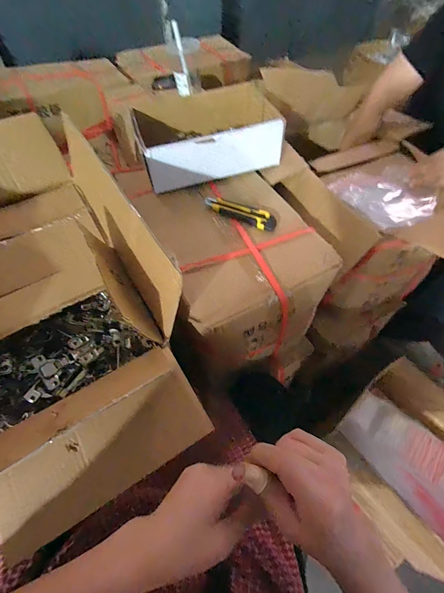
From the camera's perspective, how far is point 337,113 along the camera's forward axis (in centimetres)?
87.4

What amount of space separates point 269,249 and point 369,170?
0.382 metres

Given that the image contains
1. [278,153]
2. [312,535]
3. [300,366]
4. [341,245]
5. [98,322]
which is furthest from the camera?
[300,366]

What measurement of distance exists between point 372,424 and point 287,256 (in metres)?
0.487

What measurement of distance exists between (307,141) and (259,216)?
1.270 ft

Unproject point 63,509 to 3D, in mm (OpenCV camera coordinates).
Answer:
(-190, 255, 353)

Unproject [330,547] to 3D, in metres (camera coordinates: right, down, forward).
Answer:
(0.088, 0.203, 0.239)

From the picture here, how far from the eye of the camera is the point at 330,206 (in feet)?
2.011

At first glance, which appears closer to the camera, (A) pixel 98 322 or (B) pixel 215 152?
(A) pixel 98 322

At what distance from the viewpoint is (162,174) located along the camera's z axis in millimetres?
614

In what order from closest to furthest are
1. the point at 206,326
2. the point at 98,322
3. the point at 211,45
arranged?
the point at 206,326 → the point at 98,322 → the point at 211,45

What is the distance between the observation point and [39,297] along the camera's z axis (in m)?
0.558

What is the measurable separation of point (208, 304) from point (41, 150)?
56.7cm

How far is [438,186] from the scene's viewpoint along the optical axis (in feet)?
2.111

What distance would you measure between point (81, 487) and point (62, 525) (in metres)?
0.041

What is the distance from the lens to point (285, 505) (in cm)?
24.3

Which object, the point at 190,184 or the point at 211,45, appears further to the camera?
the point at 211,45

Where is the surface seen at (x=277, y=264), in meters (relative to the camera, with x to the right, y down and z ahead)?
(0.102, -0.059, 0.542)

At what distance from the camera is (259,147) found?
0.627m

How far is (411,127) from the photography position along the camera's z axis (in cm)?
78.8

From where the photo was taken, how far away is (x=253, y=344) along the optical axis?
55.8cm

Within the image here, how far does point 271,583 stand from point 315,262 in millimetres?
465

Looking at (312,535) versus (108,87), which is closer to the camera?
(312,535)
